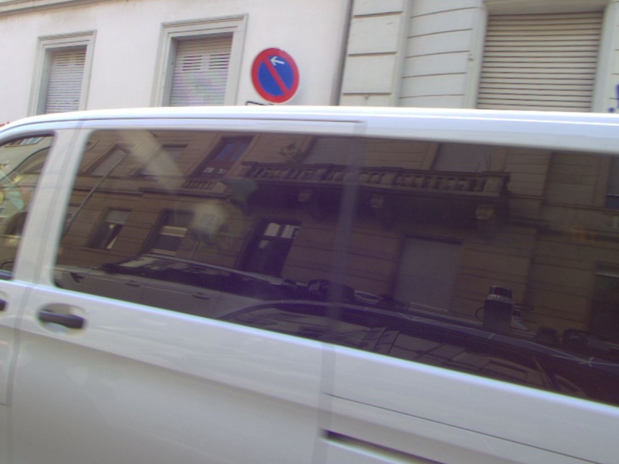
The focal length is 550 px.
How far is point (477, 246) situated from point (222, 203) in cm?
70

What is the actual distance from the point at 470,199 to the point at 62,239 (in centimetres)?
138

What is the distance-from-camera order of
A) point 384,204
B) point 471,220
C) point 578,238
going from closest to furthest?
point 578,238
point 471,220
point 384,204

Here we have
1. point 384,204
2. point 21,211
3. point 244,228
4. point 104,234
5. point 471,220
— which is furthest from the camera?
point 21,211

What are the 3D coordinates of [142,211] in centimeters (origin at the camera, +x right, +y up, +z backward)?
(-54, 6, -175)

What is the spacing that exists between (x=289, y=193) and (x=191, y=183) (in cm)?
36

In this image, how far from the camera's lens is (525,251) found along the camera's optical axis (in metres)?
1.24

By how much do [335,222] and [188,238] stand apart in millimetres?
555

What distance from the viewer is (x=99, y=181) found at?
1824 mm

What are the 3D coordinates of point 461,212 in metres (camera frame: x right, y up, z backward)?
(0.35, 0.04, -1.31)

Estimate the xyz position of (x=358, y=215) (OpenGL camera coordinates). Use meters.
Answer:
(0.12, 0.04, -1.45)

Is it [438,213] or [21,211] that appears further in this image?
[21,211]

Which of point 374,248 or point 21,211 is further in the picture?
point 21,211

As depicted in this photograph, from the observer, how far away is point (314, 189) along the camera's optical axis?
1.51 meters

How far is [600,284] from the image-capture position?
114 cm

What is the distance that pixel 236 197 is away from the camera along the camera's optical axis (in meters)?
1.61

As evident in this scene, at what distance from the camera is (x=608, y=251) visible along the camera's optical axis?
3.91 feet

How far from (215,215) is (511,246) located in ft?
2.75

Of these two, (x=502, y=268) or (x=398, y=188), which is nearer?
(x=502, y=268)

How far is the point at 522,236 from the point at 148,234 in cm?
102

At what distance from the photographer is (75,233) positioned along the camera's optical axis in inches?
76.1

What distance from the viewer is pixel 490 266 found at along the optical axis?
1.27 m

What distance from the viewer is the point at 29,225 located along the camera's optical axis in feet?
6.53
